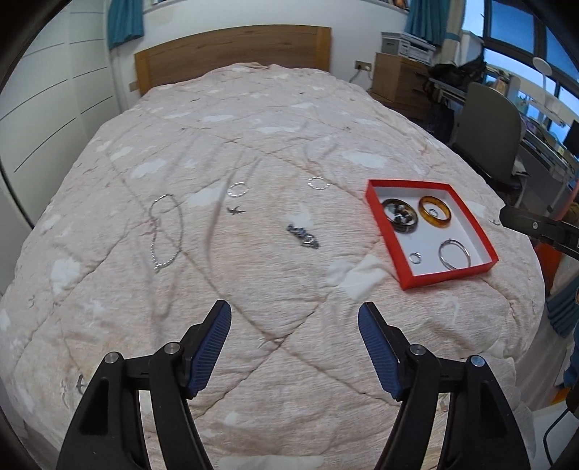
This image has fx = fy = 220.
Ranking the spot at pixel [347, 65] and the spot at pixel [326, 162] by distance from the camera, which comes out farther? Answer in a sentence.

In this photo, of the spot at pixel [347, 65] and the spot at pixel [326, 162], the more distant one is the spot at pixel [347, 65].

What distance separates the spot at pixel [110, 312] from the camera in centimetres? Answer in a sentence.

The distance between the lens and the spot at pixel [110, 312] is 23.0 cm.

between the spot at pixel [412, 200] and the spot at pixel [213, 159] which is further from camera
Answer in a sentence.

Depth comparison of the spot at pixel [412, 200] and the spot at pixel [213, 159]: the farther is the spot at pixel [213, 159].

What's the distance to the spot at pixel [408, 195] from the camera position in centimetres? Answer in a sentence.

Relative to the camera, the spot at pixel [408, 195] sits at a depth of 39.8 cm.

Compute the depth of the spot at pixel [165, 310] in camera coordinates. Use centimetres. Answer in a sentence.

The estimated depth of the spot at pixel [165, 310] from the camera is 24.5 cm.

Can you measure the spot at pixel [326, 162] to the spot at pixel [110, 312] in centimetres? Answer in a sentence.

distance from the spot at pixel [326, 162] to the spot at pixel [110, 312] is roughly 49.3 cm

